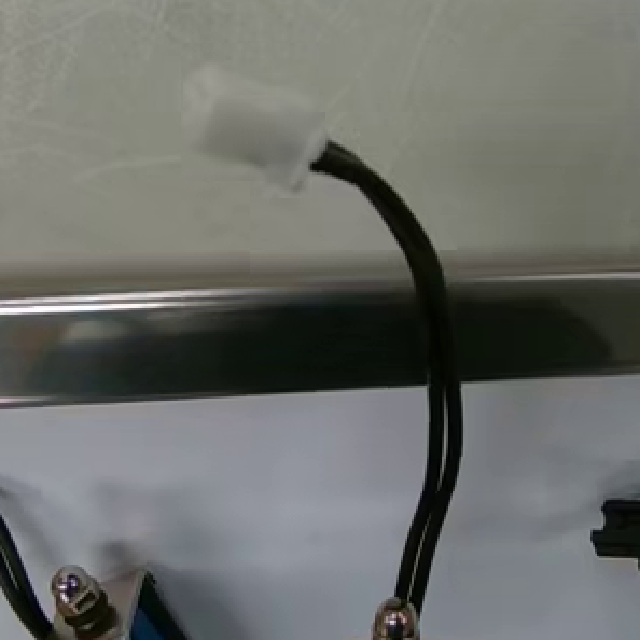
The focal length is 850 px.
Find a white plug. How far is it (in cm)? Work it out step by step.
Pixel: (281, 134)
Edges: (184, 91), (321, 154)
Size in the image = √((321 − 184)² + (154 − 91)²) = 151 px
Real size ≈ 1.9 cm
Depth = focal length × real size ÷ size in the image = 850 × 1.9 ÷ 151 = 10.7 cm
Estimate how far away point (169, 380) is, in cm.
8.5
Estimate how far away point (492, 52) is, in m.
0.110
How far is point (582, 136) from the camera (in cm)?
11.4
